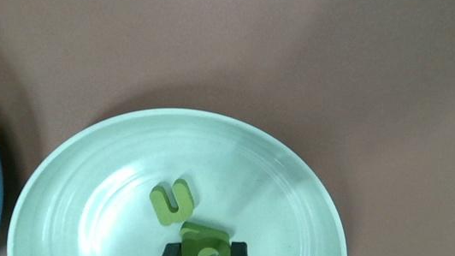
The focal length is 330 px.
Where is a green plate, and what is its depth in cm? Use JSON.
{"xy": [85, 231], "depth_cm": 21.1}
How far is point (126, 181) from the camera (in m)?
0.203
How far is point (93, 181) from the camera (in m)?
0.200
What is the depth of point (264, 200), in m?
0.204
